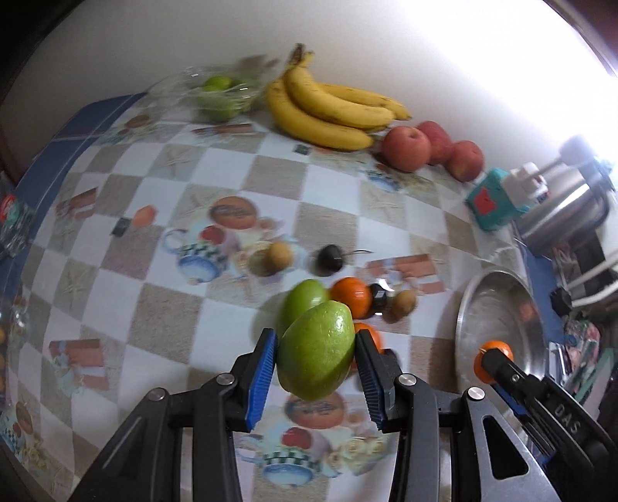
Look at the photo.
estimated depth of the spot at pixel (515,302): 26.5 centimeters
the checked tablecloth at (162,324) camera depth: 17.6 centimeters
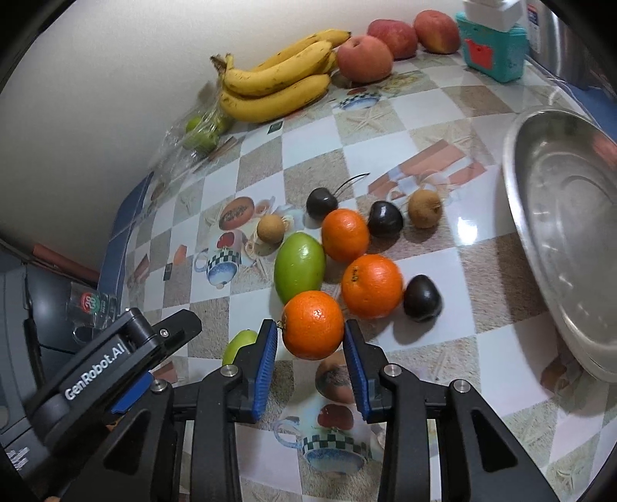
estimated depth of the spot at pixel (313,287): 16.0 centimeters
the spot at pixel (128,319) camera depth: 7.1 centimeters
